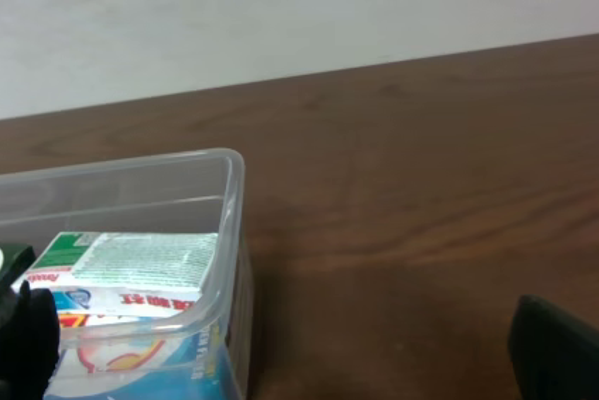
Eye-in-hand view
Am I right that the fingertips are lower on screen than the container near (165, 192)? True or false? True
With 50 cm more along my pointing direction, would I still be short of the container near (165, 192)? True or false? False
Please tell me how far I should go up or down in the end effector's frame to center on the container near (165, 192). 7.3 cm down
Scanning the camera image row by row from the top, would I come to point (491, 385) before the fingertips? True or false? False
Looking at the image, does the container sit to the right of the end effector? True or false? False
